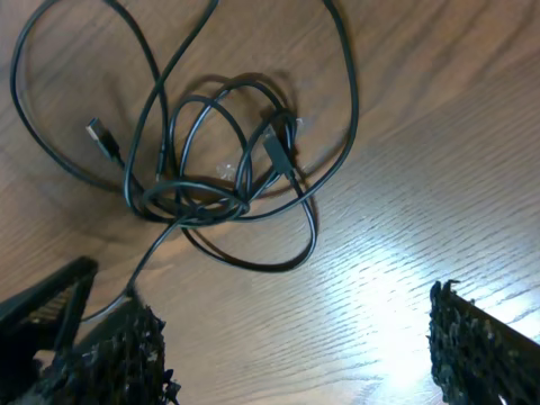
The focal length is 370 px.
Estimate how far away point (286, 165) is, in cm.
27.1
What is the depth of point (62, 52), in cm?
30.8
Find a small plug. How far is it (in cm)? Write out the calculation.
Location: (101, 135)
Endpoints: (90, 121), (119, 159)
Size in pixels = sqrt((119 - 90)^2 + (159 - 121)^2) = 48 px
True size: about 3.9 cm
Distance from the camera = focal length * true size / size in pixels = 370 * 3.9 / 48 = 30.1 cm
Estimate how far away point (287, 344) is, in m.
0.333
